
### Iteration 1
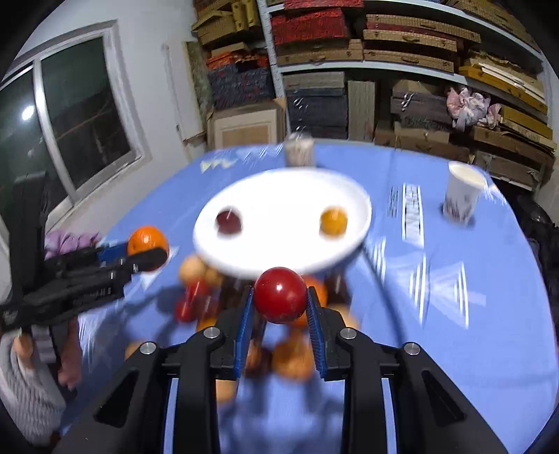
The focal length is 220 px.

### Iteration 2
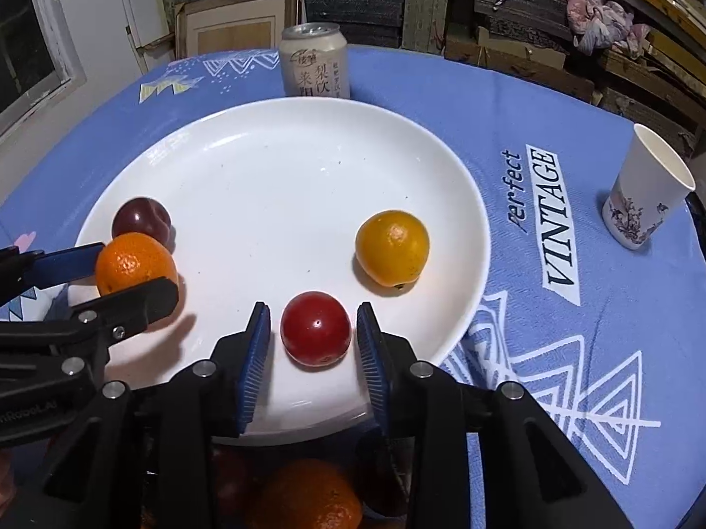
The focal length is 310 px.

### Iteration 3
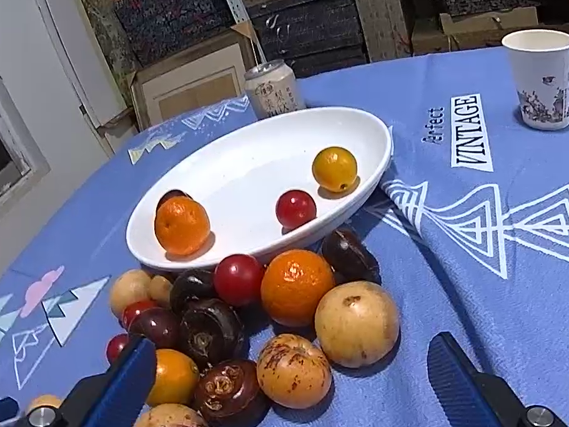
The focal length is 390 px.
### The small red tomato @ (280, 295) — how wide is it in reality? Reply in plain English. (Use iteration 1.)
roughly 3.0 cm

